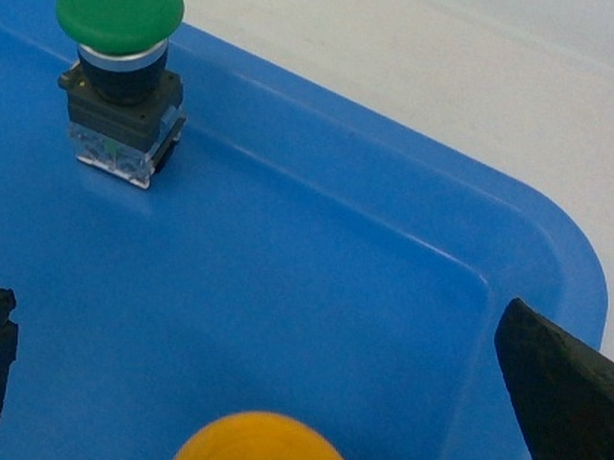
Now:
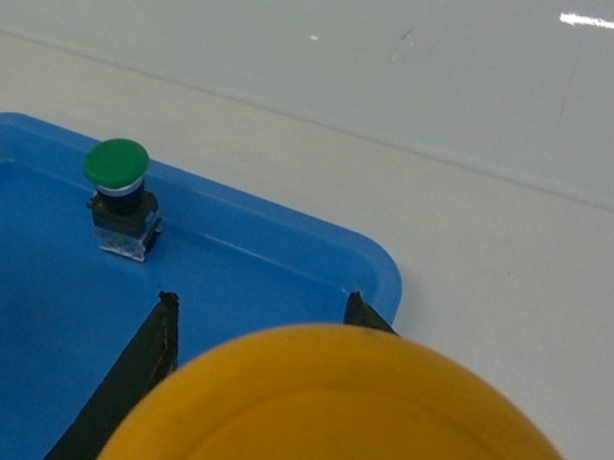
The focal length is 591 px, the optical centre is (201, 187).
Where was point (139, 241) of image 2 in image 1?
[146, 156]
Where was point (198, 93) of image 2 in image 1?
out of view
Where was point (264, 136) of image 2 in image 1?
[341, 8]
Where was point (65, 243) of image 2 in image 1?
[18, 144]
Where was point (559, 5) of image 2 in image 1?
out of view
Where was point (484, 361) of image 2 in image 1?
out of view
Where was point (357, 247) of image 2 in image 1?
[524, 209]
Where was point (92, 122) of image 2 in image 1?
out of view
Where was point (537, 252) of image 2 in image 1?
out of view
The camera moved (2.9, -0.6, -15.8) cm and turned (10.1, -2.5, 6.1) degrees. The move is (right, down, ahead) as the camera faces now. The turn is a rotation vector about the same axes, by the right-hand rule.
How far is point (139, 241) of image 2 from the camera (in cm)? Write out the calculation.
Match in image 1: (146, 156)
Lens distortion: small
With the camera's turn undone = (146, 156) rotated by (-10.1, 2.5, -6.1) degrees = (174, 265)
Shift in x = 174 - 139 = 35 px
Pixels from centre = 174 - 201 = -27 px
Depth = (focal length * move right - pixels from centre * move ahead) / shift = (591 * 2.9 - (-27) * (-15.8)) / 35 = (1713.9 - 426.6) / 35 = 1287.3 / 35 = 36.8 cm
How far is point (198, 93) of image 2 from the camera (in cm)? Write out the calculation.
Match in image 1: out of view, so can't triangulate
Estimated depth: about 51.6 cm
